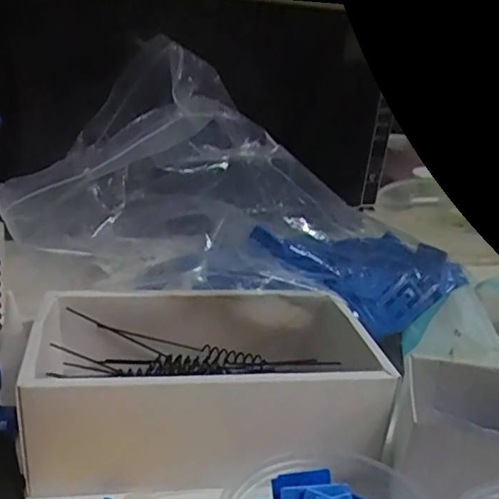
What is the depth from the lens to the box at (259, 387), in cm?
41.4
